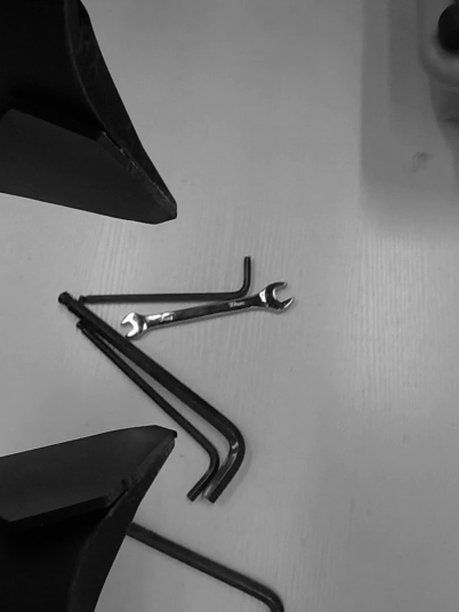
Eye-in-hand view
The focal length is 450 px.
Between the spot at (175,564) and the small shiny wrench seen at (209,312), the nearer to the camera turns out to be the spot at (175,564).
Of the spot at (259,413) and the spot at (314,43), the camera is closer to the spot at (259,413).
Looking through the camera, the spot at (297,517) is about 26.7cm away.
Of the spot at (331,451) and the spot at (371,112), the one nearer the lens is the spot at (331,451).
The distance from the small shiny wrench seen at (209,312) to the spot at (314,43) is 24.5cm.
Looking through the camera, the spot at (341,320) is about 30.1cm away.
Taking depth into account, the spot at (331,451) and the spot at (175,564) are 11.8cm apart.
